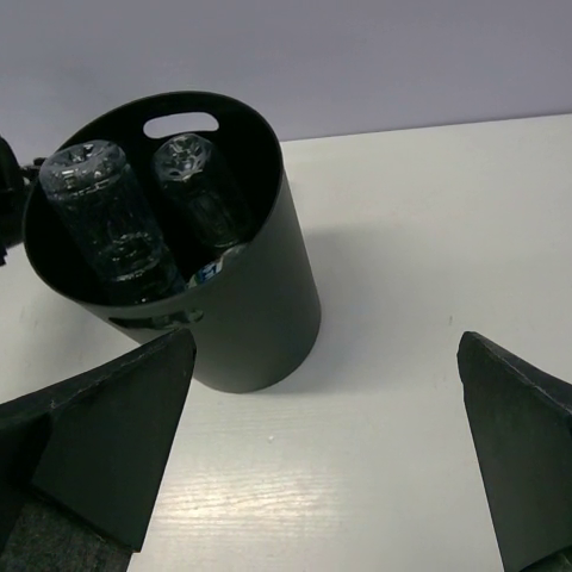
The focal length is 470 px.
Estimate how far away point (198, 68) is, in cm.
57.3
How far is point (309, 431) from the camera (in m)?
0.485
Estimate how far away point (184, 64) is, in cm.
56.8
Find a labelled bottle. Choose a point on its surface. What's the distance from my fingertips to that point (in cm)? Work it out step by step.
Where the fingertips would meet: pixel (323, 342), depth: about 14.9 cm
Labelled bottle: pixel (88, 181), depth: about 33.7 cm
Forward = object depth - fingertip depth = 33.7 - 14.9 = 18.8 cm
Right of the fingertips: about -17.8 cm
Down from the fingertips: about -9.2 cm
Distance = sqrt(forward^2 + right^2 + down^2) = sqrt(18.8^2 + (-17.8)^2 + (-9.2)^2) = 27.5 cm
